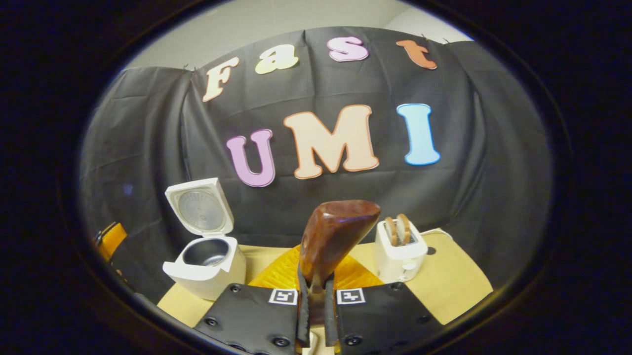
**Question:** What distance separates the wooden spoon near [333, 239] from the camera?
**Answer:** 0.064 m

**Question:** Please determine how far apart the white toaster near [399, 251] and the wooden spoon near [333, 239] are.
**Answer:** 0.405 m

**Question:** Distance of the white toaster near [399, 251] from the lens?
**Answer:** 0.349 m

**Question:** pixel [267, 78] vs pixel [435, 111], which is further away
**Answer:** pixel [267, 78]

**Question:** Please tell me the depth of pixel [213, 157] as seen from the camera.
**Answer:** 0.729 m

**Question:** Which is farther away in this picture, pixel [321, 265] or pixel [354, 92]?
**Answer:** pixel [354, 92]

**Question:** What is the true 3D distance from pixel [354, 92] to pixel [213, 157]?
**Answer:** 0.798 m

